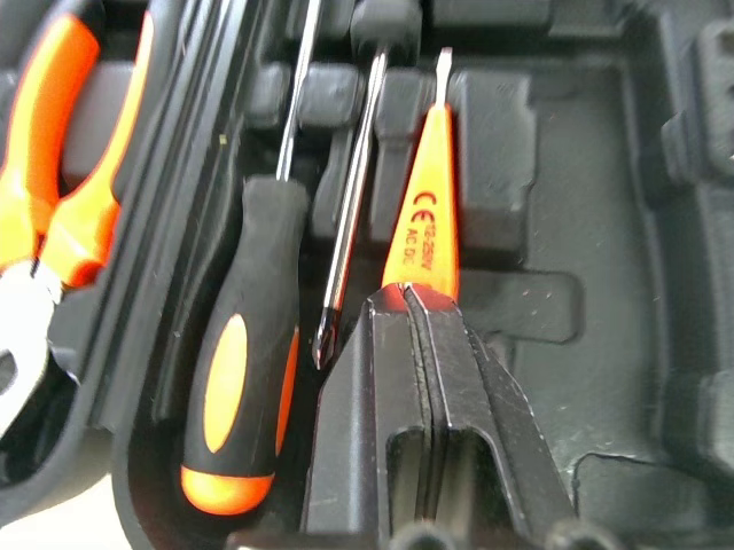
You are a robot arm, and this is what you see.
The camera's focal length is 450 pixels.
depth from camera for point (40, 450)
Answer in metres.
around 0.123m
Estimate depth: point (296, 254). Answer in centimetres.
around 12.1cm
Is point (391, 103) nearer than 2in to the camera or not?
no
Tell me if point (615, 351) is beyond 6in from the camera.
no
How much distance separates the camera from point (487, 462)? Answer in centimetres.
around 6.0cm
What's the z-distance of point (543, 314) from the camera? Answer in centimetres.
around 12.2cm
